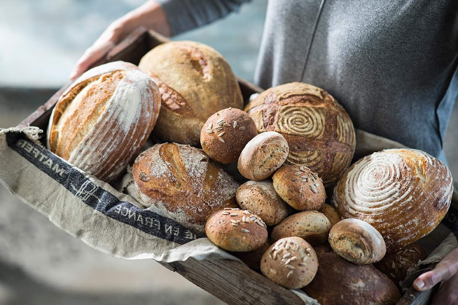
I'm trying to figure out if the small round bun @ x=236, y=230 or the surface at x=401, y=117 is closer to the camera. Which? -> The nearer one is the small round bun @ x=236, y=230.
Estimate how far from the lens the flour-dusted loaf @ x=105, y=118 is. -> I'd say 87.2 centimeters.
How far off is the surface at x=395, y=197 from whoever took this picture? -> Somewhere near 81.6 centimeters.
